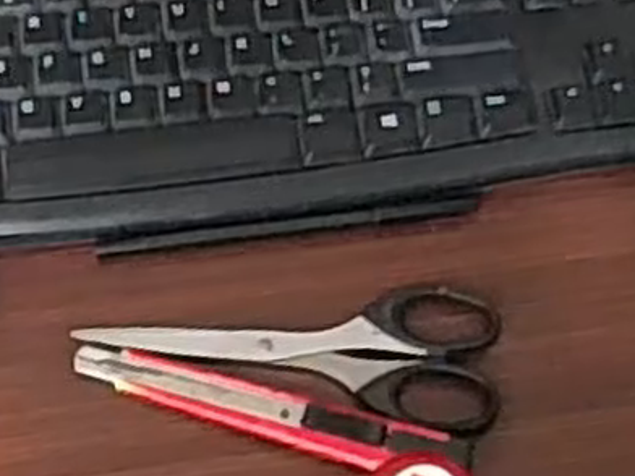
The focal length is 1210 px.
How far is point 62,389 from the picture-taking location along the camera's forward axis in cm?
43.3

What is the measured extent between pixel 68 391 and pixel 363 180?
13.7 centimetres

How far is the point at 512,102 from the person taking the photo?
48.3cm

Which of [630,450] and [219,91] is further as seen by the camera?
[219,91]

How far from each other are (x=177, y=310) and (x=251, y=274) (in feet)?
0.102

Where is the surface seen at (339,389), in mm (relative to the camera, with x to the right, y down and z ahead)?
(8, 55, 432)

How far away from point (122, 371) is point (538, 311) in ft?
0.521

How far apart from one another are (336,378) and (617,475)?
0.350 ft

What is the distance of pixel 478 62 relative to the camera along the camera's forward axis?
487mm

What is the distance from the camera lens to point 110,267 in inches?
18.05

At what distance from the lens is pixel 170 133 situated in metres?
0.471

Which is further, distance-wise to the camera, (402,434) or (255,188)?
(255,188)

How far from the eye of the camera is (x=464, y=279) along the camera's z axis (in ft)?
1.510

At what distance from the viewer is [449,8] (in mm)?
498

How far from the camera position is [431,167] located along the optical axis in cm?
47.4

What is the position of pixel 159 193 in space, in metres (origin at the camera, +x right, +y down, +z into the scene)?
(-0.061, -0.017, 0.466)

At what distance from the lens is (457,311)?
448 mm

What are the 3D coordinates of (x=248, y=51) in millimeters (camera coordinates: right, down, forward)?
(-28, -75, 485)

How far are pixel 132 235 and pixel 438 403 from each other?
0.439 ft

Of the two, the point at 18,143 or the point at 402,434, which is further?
the point at 18,143

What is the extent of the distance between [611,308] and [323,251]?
4.49 inches
